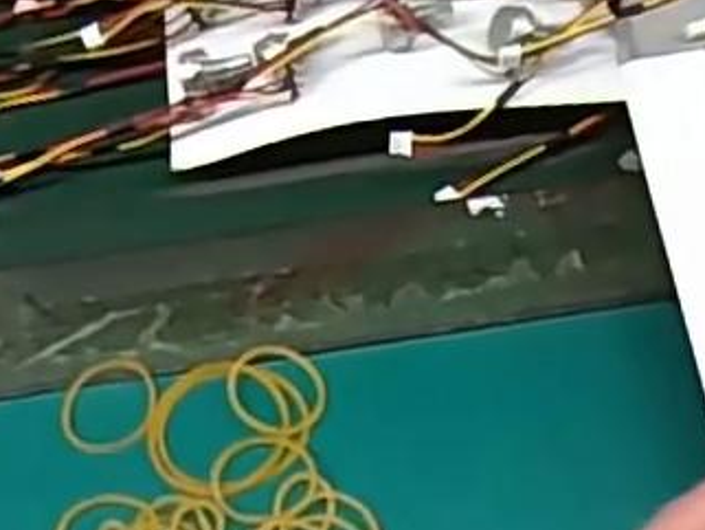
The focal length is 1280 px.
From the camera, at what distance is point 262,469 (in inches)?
14.49

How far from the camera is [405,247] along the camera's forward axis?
1.339 feet

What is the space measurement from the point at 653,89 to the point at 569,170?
42 mm

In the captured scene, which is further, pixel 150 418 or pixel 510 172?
pixel 510 172

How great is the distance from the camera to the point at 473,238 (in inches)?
16.13

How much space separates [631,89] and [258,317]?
0.14 meters

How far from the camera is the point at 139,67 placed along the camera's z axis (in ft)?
1.55

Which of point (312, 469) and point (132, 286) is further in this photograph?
point (132, 286)

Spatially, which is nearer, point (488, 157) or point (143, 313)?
point (143, 313)

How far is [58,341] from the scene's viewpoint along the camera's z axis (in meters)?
0.40

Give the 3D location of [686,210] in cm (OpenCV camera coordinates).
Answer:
(9.6, -1.6, 37.4)

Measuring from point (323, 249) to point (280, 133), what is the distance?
1.79 inches

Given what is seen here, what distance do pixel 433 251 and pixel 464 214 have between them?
1.9 cm

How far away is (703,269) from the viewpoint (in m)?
0.36

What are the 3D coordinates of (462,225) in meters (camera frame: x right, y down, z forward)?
(0.035, -0.013, 0.414)

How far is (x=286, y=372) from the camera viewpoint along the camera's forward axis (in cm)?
38.5

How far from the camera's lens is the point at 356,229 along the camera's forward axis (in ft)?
1.37

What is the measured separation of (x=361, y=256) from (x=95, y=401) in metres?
0.10

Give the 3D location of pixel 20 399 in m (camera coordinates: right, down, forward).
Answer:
(-0.101, 0.041, 0.384)

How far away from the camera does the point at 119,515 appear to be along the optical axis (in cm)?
35.9

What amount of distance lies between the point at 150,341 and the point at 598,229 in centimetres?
14.6
